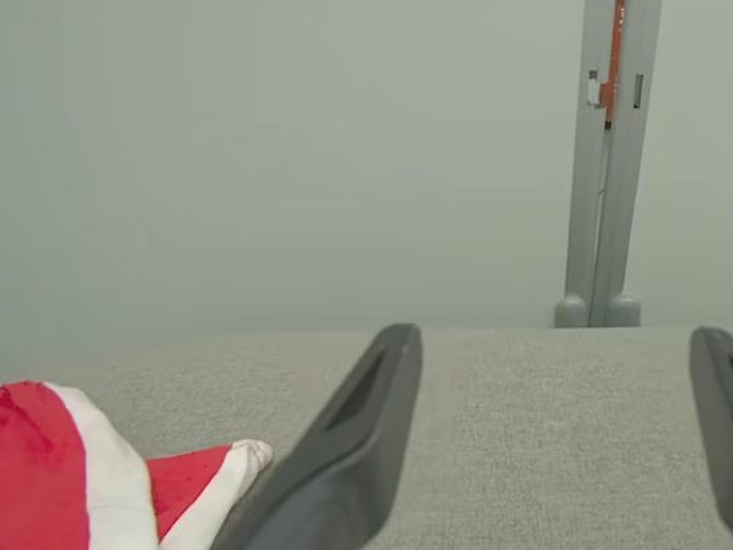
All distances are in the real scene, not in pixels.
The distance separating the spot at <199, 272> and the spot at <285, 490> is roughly 28.2 inches.
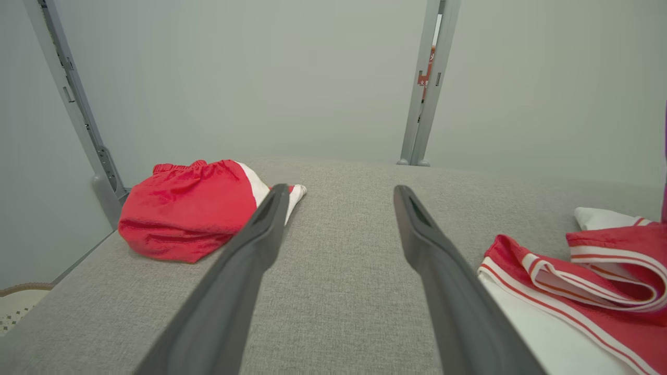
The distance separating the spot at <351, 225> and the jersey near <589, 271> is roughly 8.6 inches.
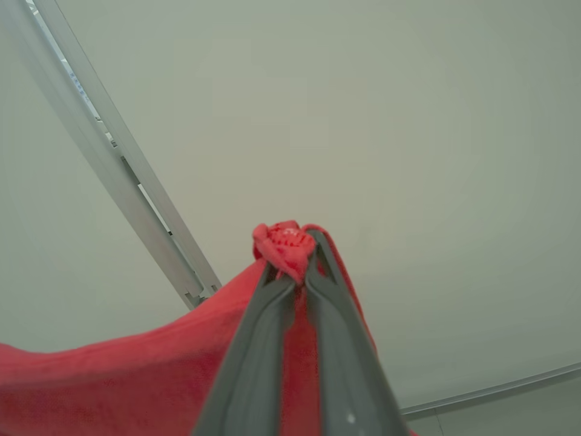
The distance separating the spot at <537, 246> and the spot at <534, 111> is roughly 8.0 inches.
